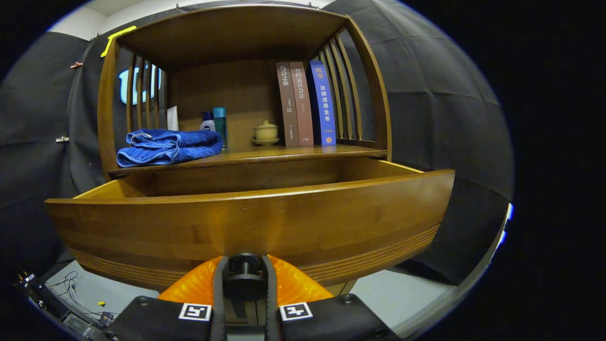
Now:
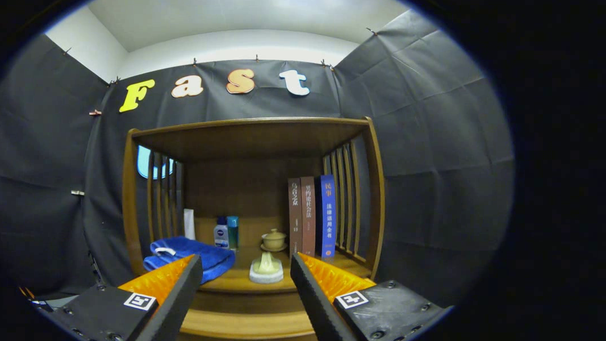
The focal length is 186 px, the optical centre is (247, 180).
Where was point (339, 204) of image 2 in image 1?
[334, 97]
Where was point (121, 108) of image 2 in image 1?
[102, 54]
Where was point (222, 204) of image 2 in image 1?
[207, 103]
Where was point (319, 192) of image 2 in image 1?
[310, 75]
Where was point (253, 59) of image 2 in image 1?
[237, 0]
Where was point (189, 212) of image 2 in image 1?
[172, 110]
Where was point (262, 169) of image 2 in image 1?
[248, 68]
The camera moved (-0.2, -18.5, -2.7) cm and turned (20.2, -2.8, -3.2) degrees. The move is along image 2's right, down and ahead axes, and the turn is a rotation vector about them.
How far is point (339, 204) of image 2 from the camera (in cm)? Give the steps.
Same point in image 1: (334, 97)
Lens distortion: too large to triangulate
Estimated depth: about 50.1 cm
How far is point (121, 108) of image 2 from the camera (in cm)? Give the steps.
Same point in image 1: (102, 54)
Lens distortion: too large to triangulate
Estimated depth: about 109.5 cm
